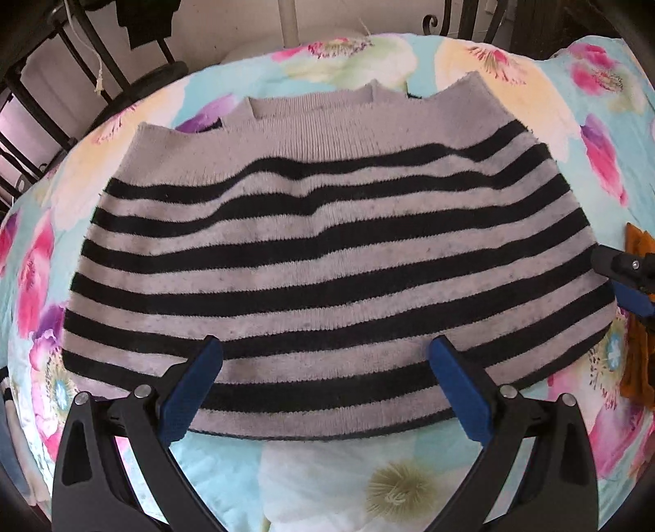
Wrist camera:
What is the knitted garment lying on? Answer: A flower-patterned cloth
Find the distance between the floral bedsheet near (311, 471) and the camera. Answer: 10.8 centimetres
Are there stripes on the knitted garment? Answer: Yes, the knitted garment has dark stripes across it.
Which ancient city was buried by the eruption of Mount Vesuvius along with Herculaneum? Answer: Pompeii
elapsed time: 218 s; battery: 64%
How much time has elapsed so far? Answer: 218 seconds
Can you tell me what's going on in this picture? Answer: A grey and black striped knitted garment is spread out on a flower-patterned cloth, with black and blue gripper fingers in front of it and dark chair-like furniture behind.
